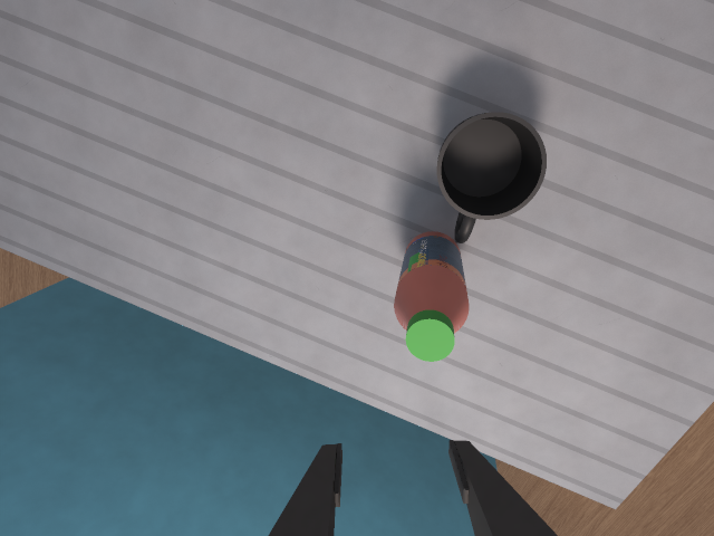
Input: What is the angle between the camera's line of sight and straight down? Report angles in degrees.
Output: 23
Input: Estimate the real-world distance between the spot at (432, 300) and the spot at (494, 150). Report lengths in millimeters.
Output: 164
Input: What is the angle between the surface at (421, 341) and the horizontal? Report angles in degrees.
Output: 0
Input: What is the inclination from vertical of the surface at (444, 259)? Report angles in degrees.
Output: 0
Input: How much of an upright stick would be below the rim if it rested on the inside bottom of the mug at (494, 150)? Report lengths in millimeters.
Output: 64
